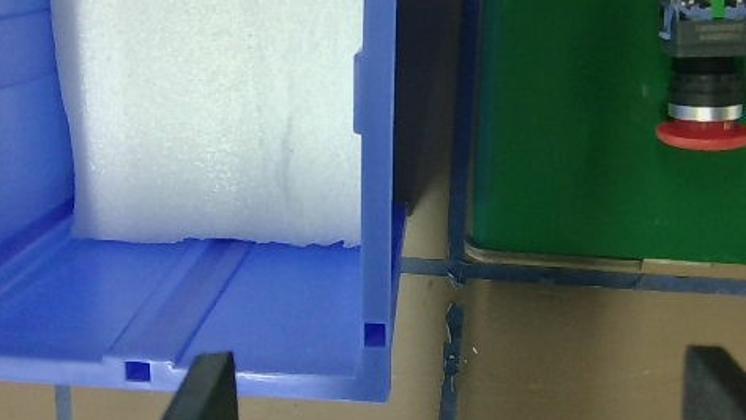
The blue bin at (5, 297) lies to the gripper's left.
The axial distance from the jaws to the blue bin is seven inches.
